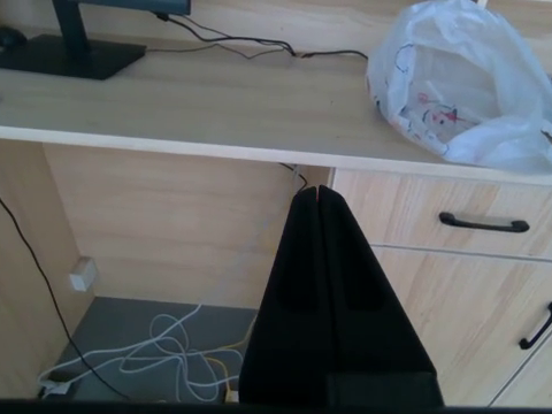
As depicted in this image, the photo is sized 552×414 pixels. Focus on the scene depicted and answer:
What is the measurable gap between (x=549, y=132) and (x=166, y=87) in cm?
56.9

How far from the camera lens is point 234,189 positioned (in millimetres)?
1136

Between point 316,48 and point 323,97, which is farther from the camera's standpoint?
point 316,48

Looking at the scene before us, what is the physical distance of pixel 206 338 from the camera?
1.353 metres

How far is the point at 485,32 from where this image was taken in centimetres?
59.5

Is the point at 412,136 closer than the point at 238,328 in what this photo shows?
Yes

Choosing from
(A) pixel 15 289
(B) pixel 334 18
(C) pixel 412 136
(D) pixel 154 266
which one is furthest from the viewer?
(D) pixel 154 266

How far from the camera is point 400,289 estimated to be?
634 millimetres

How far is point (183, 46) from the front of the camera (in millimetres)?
837

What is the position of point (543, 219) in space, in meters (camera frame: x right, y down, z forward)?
(0.397, 0.018, 0.531)

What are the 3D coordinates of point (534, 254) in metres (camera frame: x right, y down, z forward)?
(0.412, 0.076, 0.571)

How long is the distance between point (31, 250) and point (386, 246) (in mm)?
985

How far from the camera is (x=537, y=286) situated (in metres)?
0.609

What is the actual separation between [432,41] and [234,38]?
40.5 centimetres

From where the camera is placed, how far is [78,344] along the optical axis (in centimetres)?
131.5

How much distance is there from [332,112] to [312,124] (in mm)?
69

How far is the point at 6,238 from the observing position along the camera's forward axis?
3.141 ft

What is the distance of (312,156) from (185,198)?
0.758 metres

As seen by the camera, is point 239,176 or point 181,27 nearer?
point 181,27

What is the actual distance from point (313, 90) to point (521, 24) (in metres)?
0.565

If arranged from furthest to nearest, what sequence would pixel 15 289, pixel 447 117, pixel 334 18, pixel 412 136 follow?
pixel 15 289, pixel 334 18, pixel 447 117, pixel 412 136

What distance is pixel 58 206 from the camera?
3.861ft

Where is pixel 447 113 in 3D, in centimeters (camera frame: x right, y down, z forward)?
(29.3, -15.8, 62.1)
